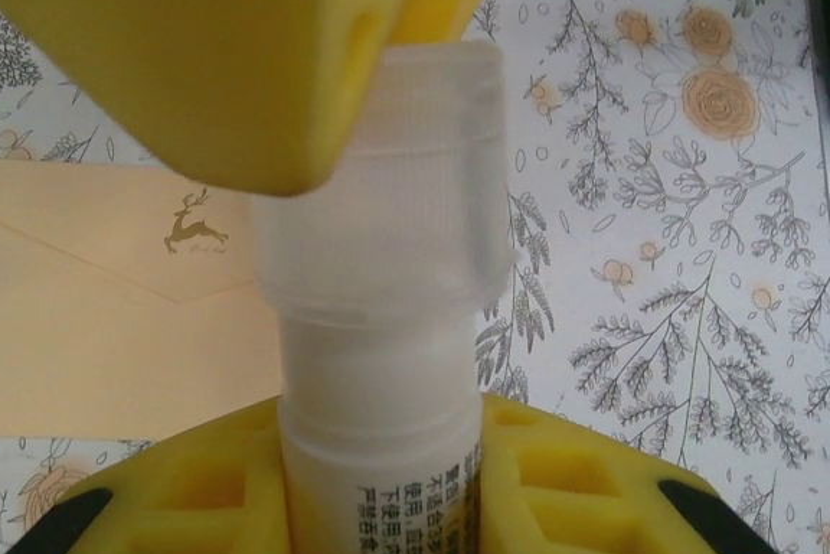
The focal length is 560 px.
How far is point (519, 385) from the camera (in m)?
0.229
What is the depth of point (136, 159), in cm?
24.2
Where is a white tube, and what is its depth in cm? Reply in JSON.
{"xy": [379, 266], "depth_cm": 5.8}
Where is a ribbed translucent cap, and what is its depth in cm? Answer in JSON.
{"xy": [399, 238], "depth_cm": 5.8}
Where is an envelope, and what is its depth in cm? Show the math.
Location: (85, 303)
Opposite edges: (91, 438), (98, 167)
Span in pixels = sqrt((98 - 91)^2 + (438 - 167)^2) = 271 px
Actual span: about 10.9 cm
Distance from the camera = focal length * actual span / span in pixels = 560 * 10.9 / 271 = 22.5 cm
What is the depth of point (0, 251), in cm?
22.5
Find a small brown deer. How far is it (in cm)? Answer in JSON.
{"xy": [198, 230], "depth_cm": 23.3}
